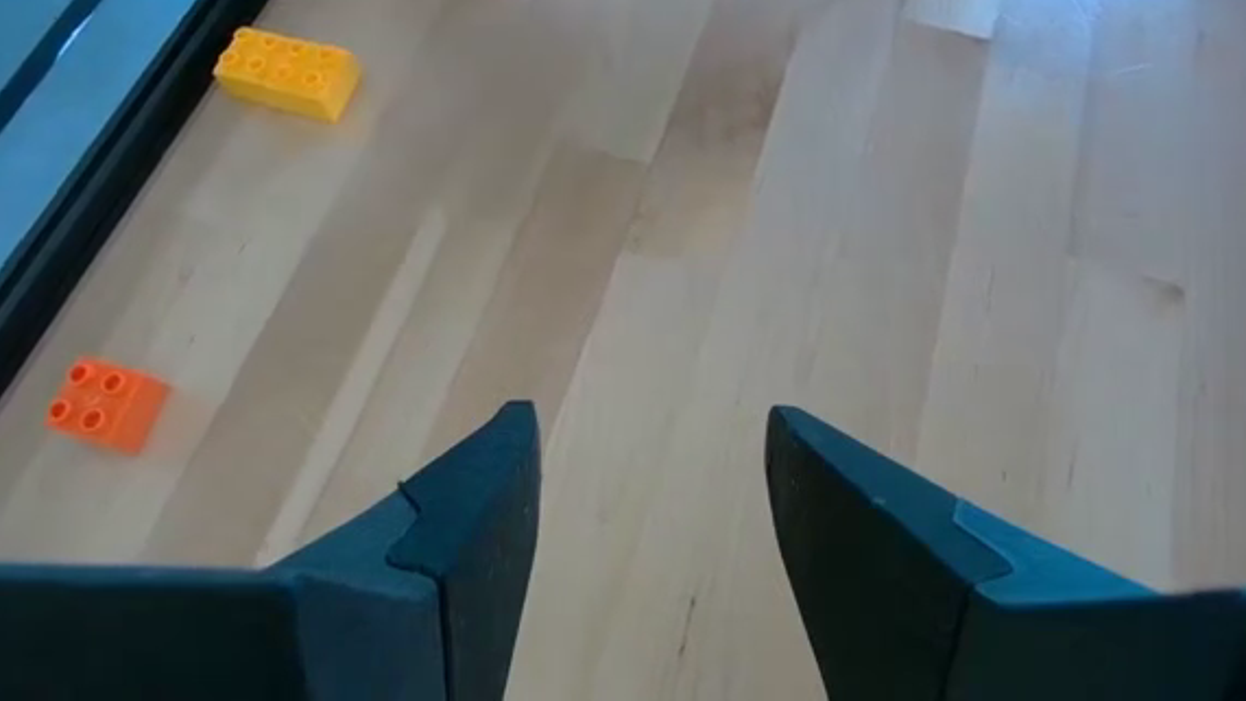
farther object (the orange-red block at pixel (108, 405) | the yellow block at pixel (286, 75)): The yellow block.
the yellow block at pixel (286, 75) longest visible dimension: 7.1 centimetres.
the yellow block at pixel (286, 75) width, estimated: 3.9 centimetres.
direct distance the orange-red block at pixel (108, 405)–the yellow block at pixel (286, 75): 17.7 centimetres.
